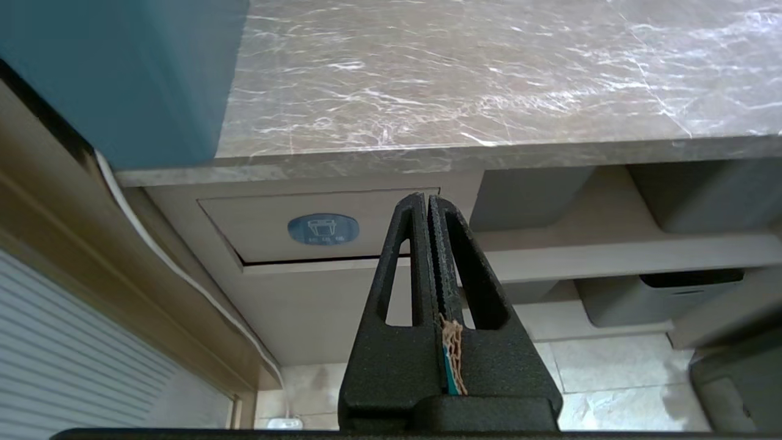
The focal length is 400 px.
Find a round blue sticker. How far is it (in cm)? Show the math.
Pixel: (319, 230)
Edges: (288, 229), (358, 229)
Apparent span = 358 - 288 = 70 px
Actual span ≈ 10.1 cm
Depth = focal length · actual span / apparent span = 400 · 10.1 / 70 = 57.7 cm
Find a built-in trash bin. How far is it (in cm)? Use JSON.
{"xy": [631, 300], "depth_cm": 97.1}
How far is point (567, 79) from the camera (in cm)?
46.6
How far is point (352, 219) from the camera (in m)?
0.57
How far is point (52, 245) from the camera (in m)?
0.41
